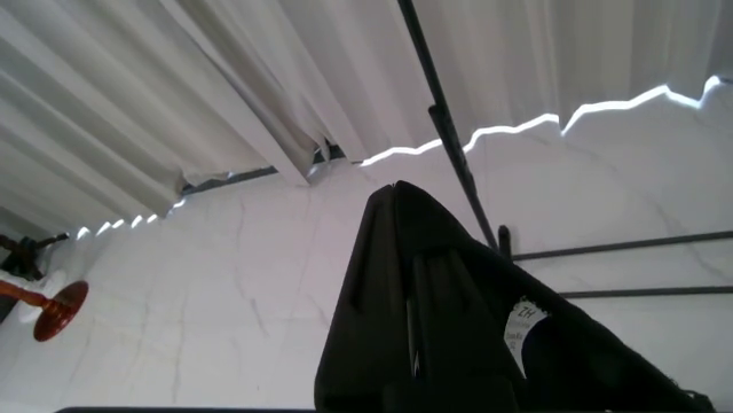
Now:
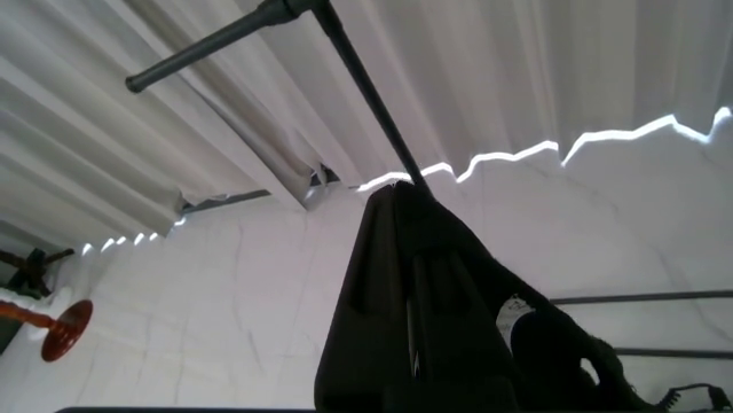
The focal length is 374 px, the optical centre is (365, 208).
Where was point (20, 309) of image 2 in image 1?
[14, 287]
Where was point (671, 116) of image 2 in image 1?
[665, 85]
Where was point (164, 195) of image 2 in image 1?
[166, 175]
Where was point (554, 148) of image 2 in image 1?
[554, 120]
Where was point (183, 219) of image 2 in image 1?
[183, 201]
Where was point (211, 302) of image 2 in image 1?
[213, 275]
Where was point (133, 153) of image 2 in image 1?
[138, 127]
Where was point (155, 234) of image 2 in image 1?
[154, 216]
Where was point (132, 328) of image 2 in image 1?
[130, 304]
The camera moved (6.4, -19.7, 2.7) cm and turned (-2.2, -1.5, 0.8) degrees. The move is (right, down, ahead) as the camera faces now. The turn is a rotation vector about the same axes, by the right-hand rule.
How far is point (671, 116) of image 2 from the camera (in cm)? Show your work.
Same point in image 1: (665, 85)
Lens distortion: small
Without the rotation = (665, 85) rotated by (2.2, 1.5, -0.8) degrees = (684, 62)
Shift in y = 62 - 116 = -54 px
Pixels from centre = 62 - 208 = -146 px
Depth = (focal length × move down - pixels from centre × move ahead) / shift = (374 × (-19.7) - (-146) × 2.7) / (-54) = (-7367.8 - (-394.2)) / (-54) = -6973.6 / (-54) = 129.1 cm
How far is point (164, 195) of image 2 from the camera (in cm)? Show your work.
Same point in image 1: (166, 175)
Lens distortion: small
Without the rotation = (166, 175) rotated by (2.2, 1.5, -0.8) degrees = (177, 164)
Shift in y = 164 - 195 = -31 px
Pixels from centre = 164 - 208 = -44 px
Depth = (focal length × move down - pixels from centre × move ahead) / shift = (374 × (-19.7) - (-44) × 2.7) / (-31) = (-7367.8 - (-118.8)) / (-31) = -7249 / (-31) = 233.8 cm
